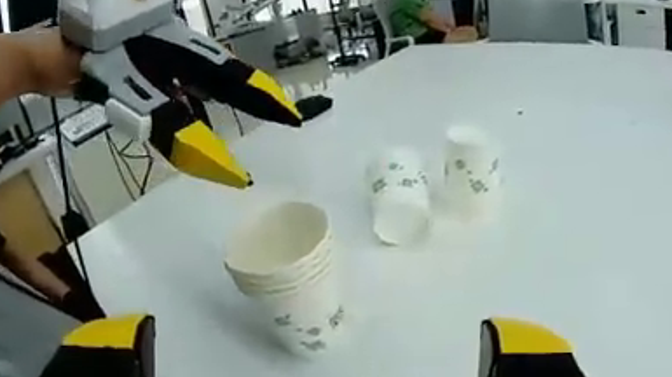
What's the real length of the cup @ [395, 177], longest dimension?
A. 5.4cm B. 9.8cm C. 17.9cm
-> B
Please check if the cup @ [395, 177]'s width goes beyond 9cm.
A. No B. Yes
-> A
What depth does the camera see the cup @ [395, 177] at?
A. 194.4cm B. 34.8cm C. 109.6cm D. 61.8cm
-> B
